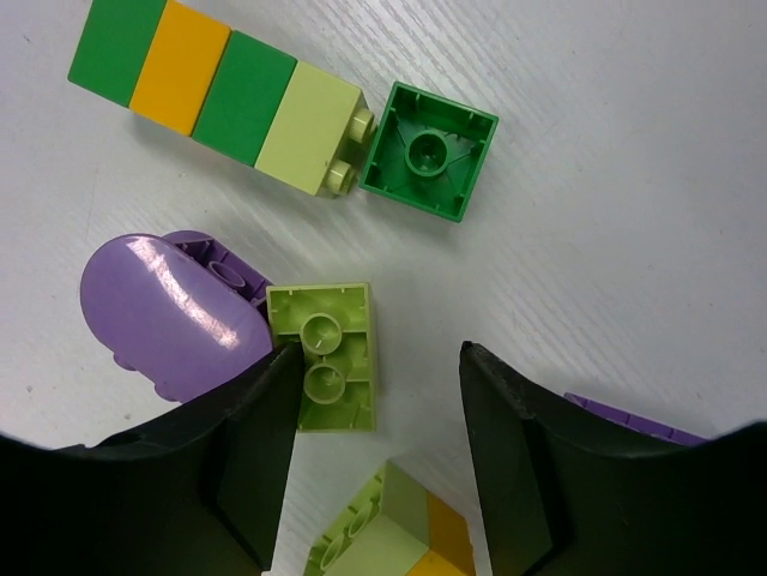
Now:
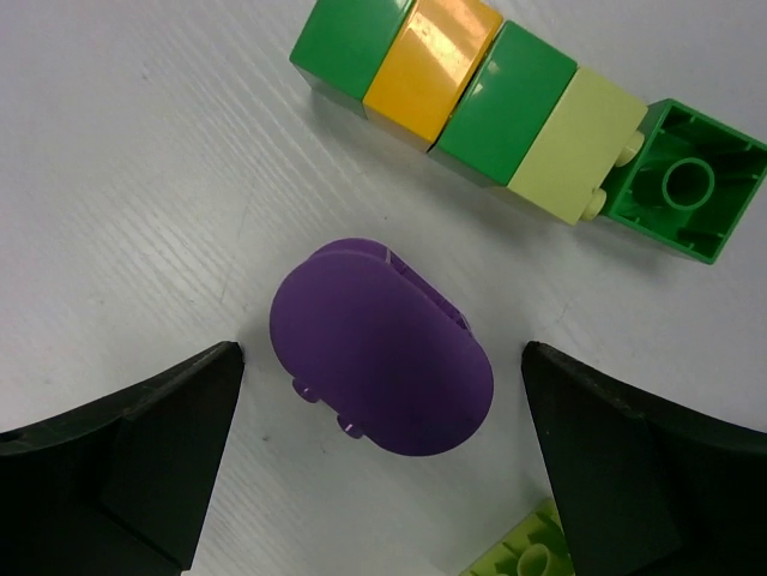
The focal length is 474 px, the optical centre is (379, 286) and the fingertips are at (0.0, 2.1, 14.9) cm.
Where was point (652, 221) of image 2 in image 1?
[403, 188]
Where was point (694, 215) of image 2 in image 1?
[441, 181]
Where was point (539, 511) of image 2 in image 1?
[376, 473]
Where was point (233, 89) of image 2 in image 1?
[68, 111]
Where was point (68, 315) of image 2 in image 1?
out of view
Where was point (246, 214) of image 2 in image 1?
[90, 217]
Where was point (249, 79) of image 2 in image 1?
[80, 102]
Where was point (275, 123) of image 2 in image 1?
[105, 136]
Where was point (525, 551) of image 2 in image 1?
[360, 510]
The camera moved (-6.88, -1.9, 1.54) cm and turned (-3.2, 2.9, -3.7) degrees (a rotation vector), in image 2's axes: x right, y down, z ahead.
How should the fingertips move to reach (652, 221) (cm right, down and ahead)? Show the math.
Same point in image 1: (403, 188)
Lens distortion: small
With the camera's turn undone = (403, 188) rotated by (3.2, -2.9, 3.7) degrees = (386, 161)
Shift in x = 386 - 652 = -266 px
Pixels from centre = 386 - 379 = 7 px
Depth = (focal length * move right - pixels from centre * move ahead) / shift = (474 * (-6.88) - 7 * 1.54) / (-266) = (-3261.12 - 10.78) / (-266) = -3271.9 / (-266) = 12.3 cm
Right of the camera = (x - centre x) * depth / focal length = (652 - 379) * 12.3 / 474 = 7.1 cm
Down from the camera = (y - centre y) * depth / focal length = (221 - 286) * 12.3 / 474 = -1.7 cm
Offset = (right, down, depth) - fingertips = (7.1, -1.7, 12.3) - (0.0, 2.1, 14.9) = (7.1, -3.8, -2.6) cm
Between the fingers? no
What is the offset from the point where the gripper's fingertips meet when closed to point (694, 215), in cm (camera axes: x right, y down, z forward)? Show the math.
Same point in image 1: (441, 181)
Lens distortion: small
With the camera's turn undone = (441, 181) rotated by (3.2, -2.9, 3.7) degrees = (425, 157)
Shift in x = 425 - 694 = -269 px
Pixels from centre = 425 - 379 = 46 px
Depth = (focal length * move right - pixels from centre * move ahead) / shift = (474 * (-6.88) - 46 * 1.54) / (-269) = (-3261.12 - 70.84) / (-269) = -3331.96 / (-269) = 12.4 cm
Right of the camera: about 8.4 cm
Down from the camera: about -1.9 cm
Offset = (right, down, depth) - fingertips = (8.4, -1.9, 12.4) - (0.0, 2.1, 14.9) = (8.4, -4.0, -2.5) cm
Between the fingers? no
